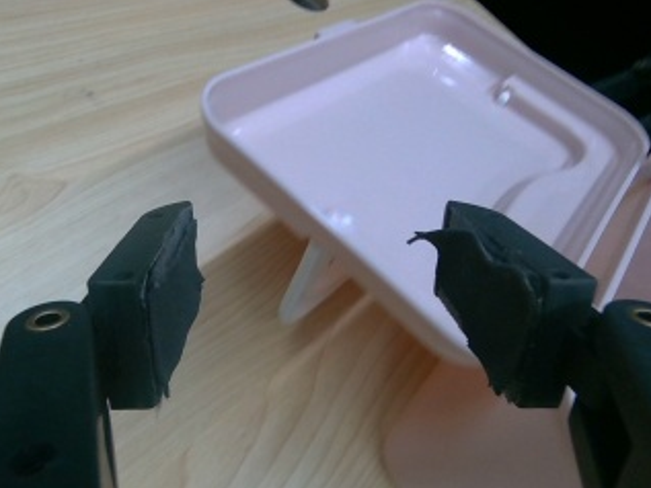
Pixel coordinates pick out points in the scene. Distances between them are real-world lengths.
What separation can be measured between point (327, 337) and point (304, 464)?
0.07m

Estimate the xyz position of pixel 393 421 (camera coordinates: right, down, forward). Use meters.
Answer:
(0.037, 0.100, 0.255)

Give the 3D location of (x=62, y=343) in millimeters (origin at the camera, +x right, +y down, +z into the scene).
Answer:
(-39, 15, 62)

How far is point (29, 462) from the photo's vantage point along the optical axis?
0.152ft

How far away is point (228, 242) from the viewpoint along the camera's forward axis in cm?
26.4

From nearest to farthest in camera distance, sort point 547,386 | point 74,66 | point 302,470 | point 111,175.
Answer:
point 547,386, point 302,470, point 111,175, point 74,66

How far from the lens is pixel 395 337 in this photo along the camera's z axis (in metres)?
0.28

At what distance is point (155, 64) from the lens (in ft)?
1.01

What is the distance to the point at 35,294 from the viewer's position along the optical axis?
0.667ft

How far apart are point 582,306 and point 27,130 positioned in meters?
0.28

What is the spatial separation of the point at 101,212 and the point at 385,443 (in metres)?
0.20

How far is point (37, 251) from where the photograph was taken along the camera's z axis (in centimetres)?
21.3

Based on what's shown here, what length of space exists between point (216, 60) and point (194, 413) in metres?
0.26

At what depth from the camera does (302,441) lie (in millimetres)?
227

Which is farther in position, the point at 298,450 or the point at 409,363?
the point at 409,363

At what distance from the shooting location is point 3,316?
19.3 centimetres

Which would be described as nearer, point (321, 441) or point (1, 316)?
point (1, 316)

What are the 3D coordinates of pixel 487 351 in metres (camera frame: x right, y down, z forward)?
(0.031, 0.021, 0.089)

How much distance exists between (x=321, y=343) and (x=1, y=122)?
22.5 cm

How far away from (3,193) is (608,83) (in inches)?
18.12

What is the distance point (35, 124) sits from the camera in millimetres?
246

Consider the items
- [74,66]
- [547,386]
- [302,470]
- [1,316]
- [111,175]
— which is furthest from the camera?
[74,66]

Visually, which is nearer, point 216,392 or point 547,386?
point 547,386
